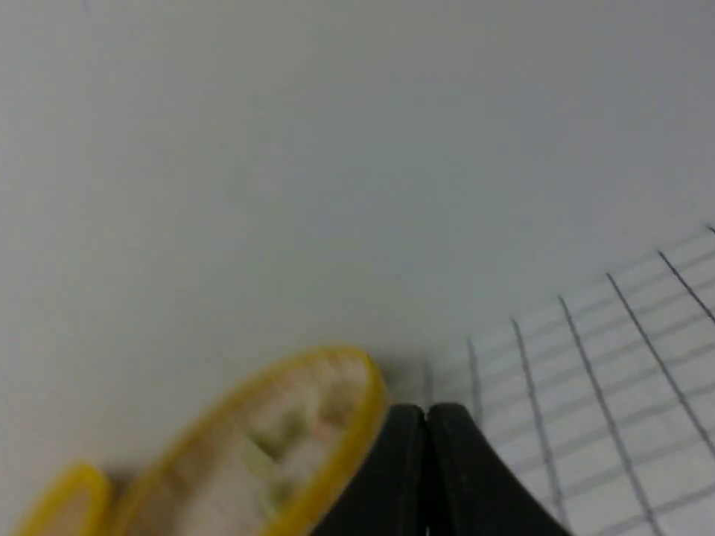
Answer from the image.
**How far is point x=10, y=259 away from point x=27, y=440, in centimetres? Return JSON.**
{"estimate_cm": 21.3}

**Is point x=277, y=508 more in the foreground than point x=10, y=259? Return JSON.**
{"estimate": true}

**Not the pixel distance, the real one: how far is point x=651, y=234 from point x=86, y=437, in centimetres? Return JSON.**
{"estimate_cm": 61.3}

